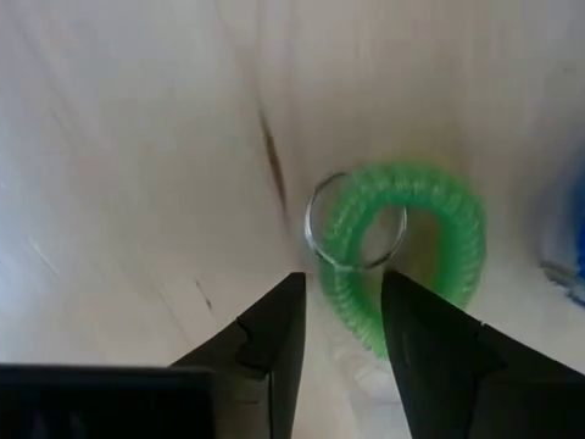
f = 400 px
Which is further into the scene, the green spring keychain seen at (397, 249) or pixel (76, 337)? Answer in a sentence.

Out of the green spring keychain seen at (397, 249) and pixel (76, 337), the one further from the camera is pixel (76, 337).

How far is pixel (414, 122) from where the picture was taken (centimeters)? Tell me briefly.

Pixel (414, 122) has a depth from the camera of 8.9 cm.

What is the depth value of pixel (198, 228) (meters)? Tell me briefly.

Pixel (198, 228) lies at roughly 0.115 m from the camera.

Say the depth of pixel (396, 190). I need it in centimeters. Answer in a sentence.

The estimated depth of pixel (396, 190) from the camera is 9.1 cm.

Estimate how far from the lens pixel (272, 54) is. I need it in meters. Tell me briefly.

Measured from the camera, pixel (272, 54) is 0.089 m away.

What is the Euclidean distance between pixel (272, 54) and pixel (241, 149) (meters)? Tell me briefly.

The 3D distance between pixel (272, 54) and pixel (241, 149) comes to 0.024 m.

